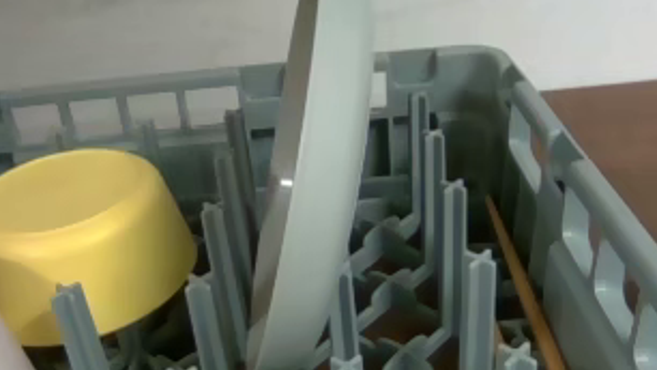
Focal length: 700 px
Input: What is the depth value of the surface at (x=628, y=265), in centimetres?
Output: 25.1 cm, roughly.
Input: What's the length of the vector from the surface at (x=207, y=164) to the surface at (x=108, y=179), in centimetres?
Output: I'd say 13.6 cm.
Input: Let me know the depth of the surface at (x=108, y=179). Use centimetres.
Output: Close to 33.8 cm.
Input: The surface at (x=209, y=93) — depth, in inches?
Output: Maybe 17.7 in.
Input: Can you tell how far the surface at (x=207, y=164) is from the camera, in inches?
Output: Roughly 18.5 in.
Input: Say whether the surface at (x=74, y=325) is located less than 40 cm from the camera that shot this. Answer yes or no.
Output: yes
